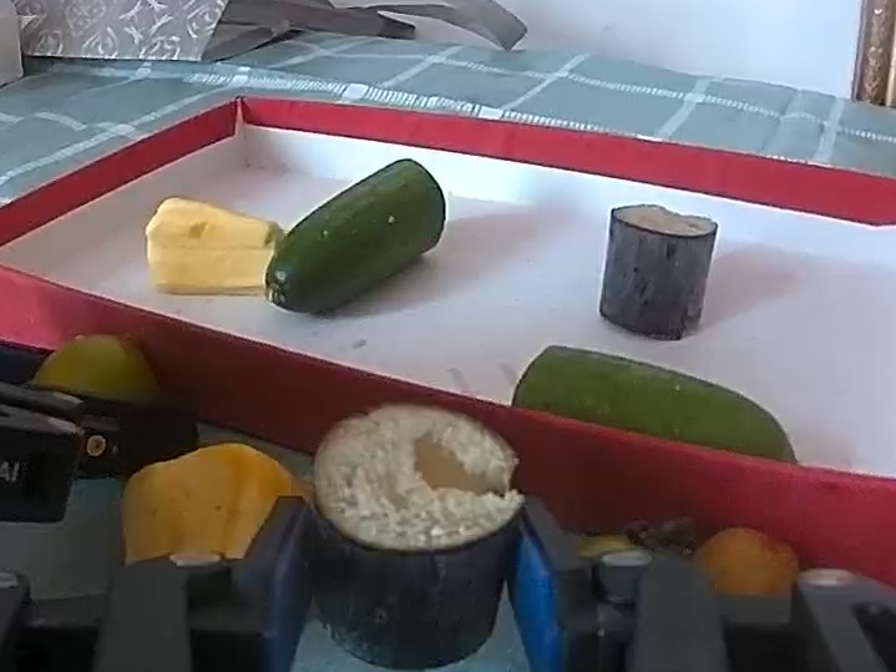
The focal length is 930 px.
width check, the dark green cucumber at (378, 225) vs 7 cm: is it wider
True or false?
false
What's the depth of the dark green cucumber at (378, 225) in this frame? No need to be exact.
About 31 cm from the camera.
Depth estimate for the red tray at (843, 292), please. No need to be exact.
Somewhere near 31 cm.
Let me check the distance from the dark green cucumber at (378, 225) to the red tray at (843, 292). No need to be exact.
~17 cm
